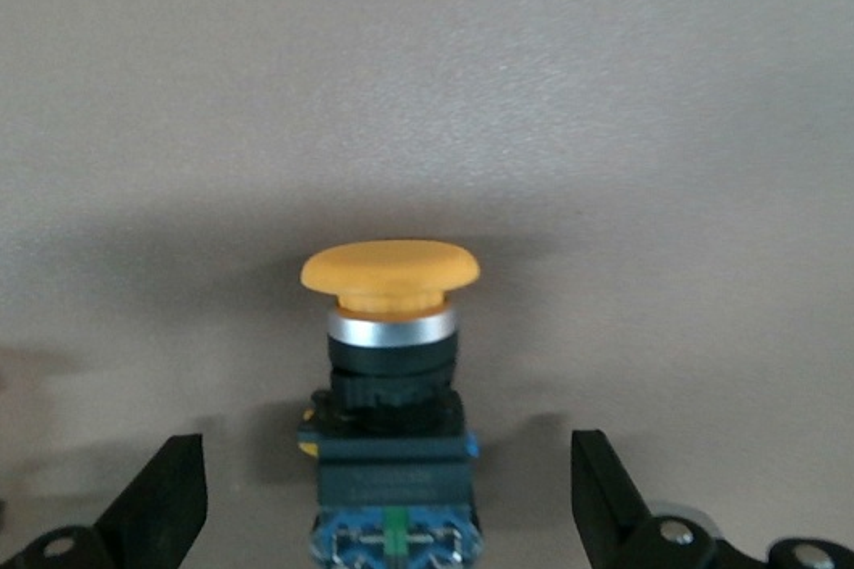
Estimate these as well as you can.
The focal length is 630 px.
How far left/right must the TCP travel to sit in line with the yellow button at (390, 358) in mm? About 2 mm right, I think.
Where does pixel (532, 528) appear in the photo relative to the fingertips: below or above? Pixel (532, 528) appears below the fingertips in the photo.
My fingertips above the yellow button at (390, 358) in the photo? No.
